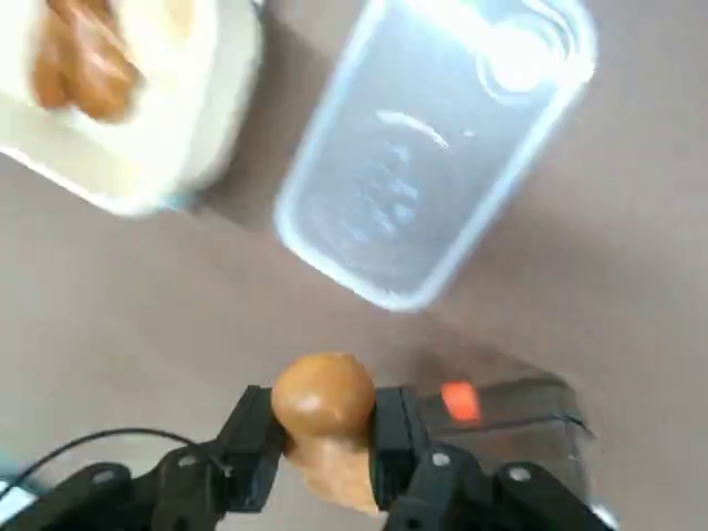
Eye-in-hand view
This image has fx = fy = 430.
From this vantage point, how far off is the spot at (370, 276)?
That's 27.2 centimetres.
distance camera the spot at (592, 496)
It's about 28.3 centimetres away.
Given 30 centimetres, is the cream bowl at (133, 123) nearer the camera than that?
Yes
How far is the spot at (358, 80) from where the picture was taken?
I'd say 23.6 centimetres.
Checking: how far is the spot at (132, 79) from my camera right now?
Around 21.9 centimetres.
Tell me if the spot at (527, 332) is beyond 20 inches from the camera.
No
